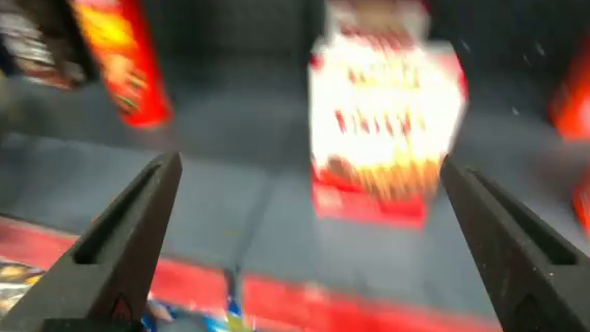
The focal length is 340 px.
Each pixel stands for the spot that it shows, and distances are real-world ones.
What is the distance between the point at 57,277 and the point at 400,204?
250 millimetres

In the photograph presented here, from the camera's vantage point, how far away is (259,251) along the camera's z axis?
28.2 cm

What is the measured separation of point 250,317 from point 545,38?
1.449 ft

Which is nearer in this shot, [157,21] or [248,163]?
[248,163]

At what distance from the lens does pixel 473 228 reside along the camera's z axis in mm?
102

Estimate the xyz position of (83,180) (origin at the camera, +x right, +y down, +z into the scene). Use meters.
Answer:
(-0.230, 0.015, 0.365)

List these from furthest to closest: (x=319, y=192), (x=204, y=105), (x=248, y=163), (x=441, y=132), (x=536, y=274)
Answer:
(x=204, y=105) → (x=248, y=163) → (x=319, y=192) → (x=441, y=132) → (x=536, y=274)

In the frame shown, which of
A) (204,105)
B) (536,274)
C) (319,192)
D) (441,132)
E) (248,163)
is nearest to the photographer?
(536,274)

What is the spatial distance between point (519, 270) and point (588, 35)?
444mm

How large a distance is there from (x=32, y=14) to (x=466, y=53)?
1.914 feet

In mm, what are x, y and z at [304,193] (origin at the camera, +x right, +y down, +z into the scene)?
(9, 27, 328)

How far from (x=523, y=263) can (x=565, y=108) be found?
1.246 ft

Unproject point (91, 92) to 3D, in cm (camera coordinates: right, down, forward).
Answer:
(-30.7, -11.1, 50.9)

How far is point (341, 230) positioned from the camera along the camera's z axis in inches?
11.44

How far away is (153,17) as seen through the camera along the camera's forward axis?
1.568 feet

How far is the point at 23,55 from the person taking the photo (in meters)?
0.510

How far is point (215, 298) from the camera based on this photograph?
0.900ft

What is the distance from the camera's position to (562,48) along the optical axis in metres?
0.401

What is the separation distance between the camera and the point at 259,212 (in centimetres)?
31.4

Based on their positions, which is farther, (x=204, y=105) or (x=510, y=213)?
(x=204, y=105)

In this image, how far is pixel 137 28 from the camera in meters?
0.381

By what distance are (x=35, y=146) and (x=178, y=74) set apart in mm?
213

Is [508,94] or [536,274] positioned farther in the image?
[508,94]
